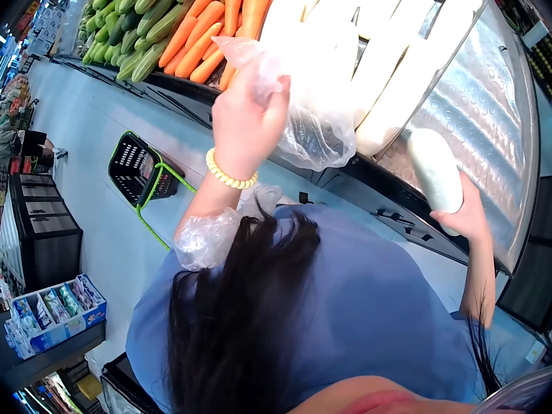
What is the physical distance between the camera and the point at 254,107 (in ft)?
0.582

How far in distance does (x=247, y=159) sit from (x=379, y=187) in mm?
416

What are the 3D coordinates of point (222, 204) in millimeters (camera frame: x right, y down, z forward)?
(-63, -2, 247)

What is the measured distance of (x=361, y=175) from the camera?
51.0 cm

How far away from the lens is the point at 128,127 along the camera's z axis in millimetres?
1614

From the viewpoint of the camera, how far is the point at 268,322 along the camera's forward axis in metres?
0.147

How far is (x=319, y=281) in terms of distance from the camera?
0.182 m

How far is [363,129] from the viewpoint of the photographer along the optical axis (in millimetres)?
392

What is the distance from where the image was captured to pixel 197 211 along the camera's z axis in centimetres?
25.9

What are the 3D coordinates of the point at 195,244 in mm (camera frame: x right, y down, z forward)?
(-87, 41, 216)

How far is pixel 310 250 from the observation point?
0.694 feet

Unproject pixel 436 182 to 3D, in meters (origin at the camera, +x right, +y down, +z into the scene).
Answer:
(0.215, -0.031, 0.223)

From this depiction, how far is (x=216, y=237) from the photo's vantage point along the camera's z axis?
0.225 m
